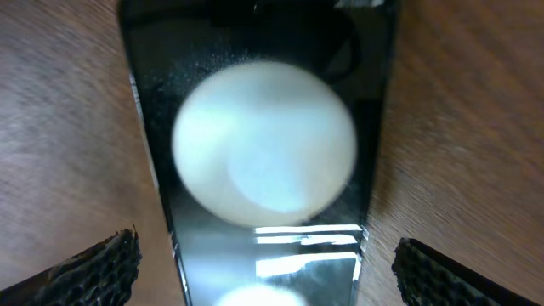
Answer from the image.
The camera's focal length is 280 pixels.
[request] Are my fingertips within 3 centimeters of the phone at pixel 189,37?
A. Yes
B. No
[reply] B
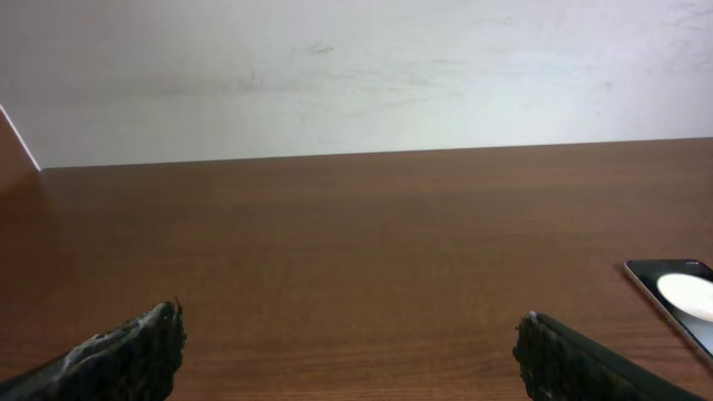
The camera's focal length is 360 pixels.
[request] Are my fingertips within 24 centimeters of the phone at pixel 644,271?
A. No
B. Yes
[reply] A
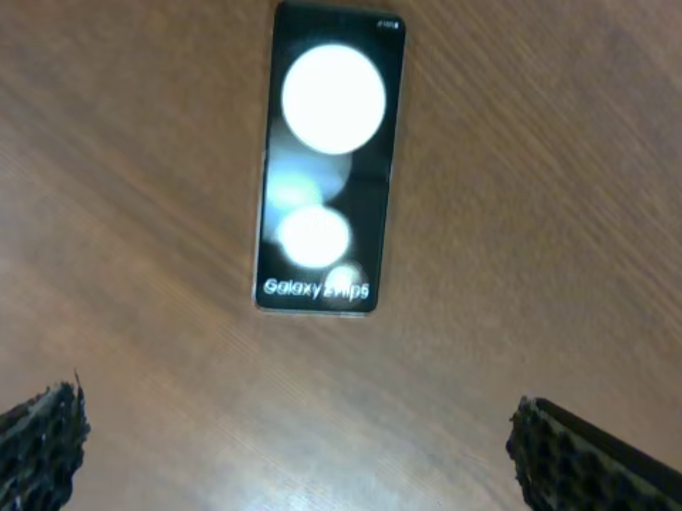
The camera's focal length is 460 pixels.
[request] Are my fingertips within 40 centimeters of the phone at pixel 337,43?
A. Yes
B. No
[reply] A
